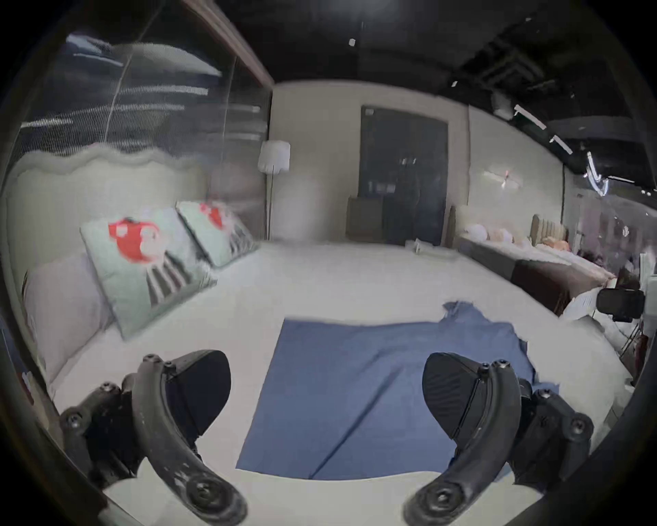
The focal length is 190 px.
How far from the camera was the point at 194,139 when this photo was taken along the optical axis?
105.6 centimetres

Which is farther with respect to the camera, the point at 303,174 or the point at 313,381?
the point at 303,174

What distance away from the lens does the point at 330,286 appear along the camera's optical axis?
70.6cm

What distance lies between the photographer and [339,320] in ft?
1.656

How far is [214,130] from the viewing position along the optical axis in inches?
50.10

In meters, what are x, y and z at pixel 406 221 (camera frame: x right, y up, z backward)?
(1.204, 0.649, -2.830)

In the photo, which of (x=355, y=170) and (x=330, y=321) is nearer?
(x=330, y=321)

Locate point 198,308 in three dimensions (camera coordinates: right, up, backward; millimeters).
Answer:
(-396, -139, -496)

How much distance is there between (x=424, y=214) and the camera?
9.140ft

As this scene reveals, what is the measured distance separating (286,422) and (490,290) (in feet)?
2.993

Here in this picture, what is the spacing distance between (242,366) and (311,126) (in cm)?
304.9

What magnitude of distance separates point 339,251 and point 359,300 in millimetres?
589

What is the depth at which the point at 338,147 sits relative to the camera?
2513 mm

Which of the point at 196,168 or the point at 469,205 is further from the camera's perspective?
the point at 469,205

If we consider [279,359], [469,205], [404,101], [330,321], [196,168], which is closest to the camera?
[279,359]

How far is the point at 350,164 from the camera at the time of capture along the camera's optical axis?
2.594 metres

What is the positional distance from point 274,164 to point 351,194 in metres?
1.227

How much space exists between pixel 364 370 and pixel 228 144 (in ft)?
7.049

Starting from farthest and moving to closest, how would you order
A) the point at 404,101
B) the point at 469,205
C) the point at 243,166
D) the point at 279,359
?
the point at 469,205
the point at 404,101
the point at 243,166
the point at 279,359

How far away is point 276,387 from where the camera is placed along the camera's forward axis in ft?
0.951

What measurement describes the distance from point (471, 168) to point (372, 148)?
69.44 inches

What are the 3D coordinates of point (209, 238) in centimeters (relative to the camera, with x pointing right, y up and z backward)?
(-57.2, 11.6, -81.4)

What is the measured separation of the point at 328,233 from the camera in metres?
2.880
